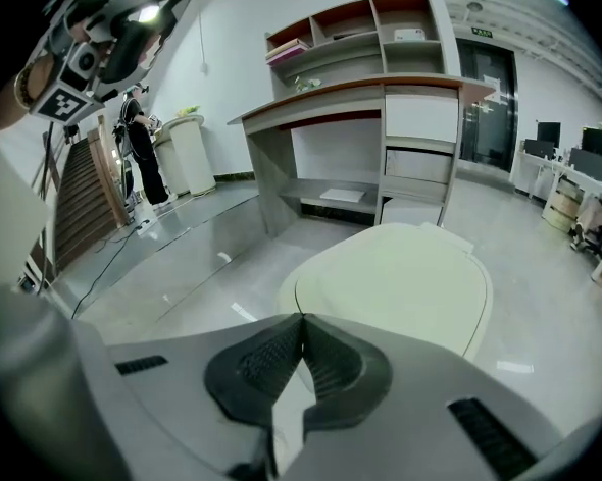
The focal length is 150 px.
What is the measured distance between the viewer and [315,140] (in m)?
0.877

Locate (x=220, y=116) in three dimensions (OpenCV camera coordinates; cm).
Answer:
(-80.9, -123.7, 119.0)

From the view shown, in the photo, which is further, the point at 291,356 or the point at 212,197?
the point at 212,197

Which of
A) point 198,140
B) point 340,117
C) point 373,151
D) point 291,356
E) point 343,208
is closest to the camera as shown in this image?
point 291,356

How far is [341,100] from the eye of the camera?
14.39 inches

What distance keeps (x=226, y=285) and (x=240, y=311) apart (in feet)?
0.629

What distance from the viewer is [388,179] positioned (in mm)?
443

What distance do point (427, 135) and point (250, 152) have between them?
29.79 inches

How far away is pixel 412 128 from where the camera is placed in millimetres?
308

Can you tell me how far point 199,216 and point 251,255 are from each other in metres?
0.389

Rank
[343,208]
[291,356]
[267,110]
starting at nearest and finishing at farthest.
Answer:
[291,356] → [267,110] → [343,208]

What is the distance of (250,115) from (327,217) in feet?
2.790

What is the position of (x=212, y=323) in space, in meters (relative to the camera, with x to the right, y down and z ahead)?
(-0.377, 0.354, 0.560)

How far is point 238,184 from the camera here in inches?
55.63

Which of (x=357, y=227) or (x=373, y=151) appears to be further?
(x=357, y=227)

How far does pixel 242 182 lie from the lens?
146.4 centimetres

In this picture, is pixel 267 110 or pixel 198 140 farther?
pixel 198 140

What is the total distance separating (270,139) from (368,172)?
60.5 centimetres

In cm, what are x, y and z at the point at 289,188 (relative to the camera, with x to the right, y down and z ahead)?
(-7.6, -33.6, 94.9)

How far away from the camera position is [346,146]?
800mm

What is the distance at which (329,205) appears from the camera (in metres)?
1.124

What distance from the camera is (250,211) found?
916mm

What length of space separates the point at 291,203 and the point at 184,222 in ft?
2.336
